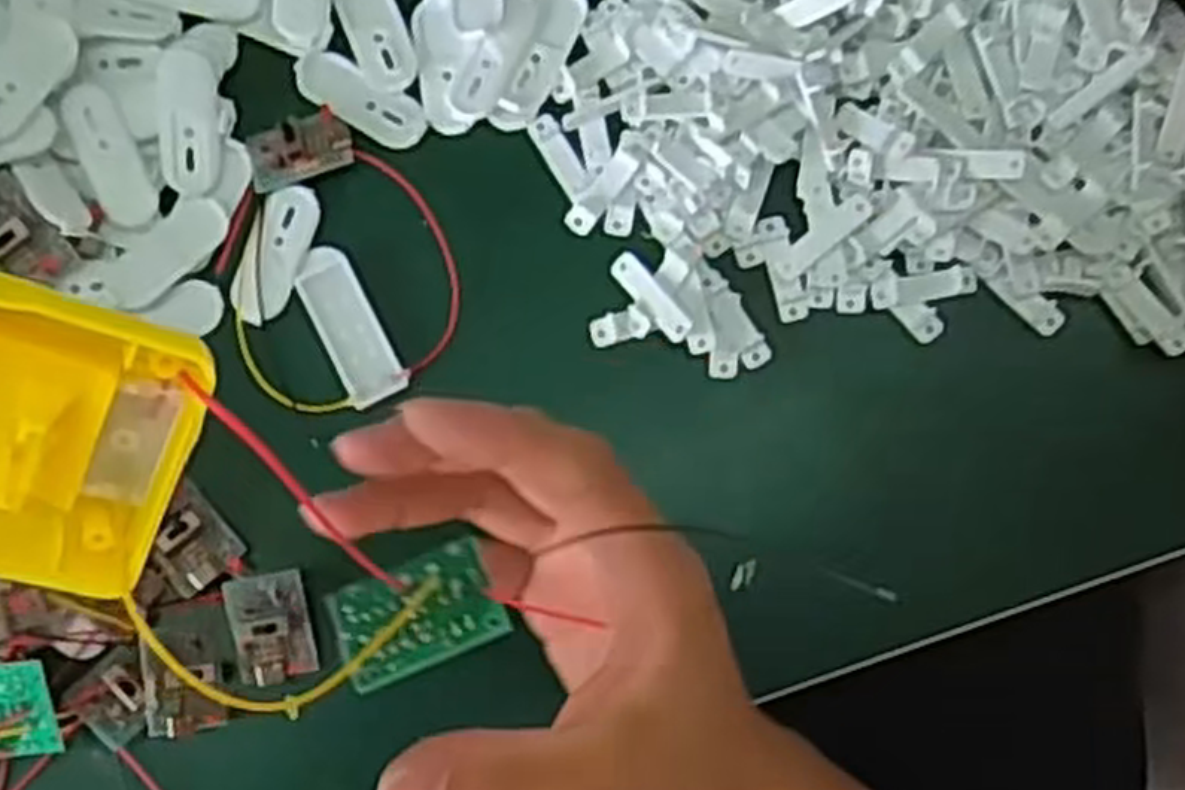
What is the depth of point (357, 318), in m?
0.412
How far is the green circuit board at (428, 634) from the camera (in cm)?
25.9
